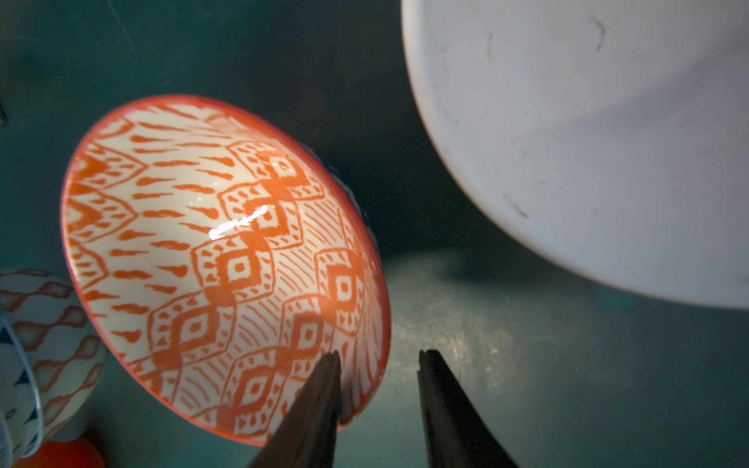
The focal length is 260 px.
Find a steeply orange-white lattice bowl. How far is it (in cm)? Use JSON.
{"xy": [222, 252], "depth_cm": 12.4}
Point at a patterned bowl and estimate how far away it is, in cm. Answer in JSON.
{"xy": [61, 342], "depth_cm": 15.6}
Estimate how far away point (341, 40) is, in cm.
12.0
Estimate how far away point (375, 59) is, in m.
0.117
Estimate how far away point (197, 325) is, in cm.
11.8
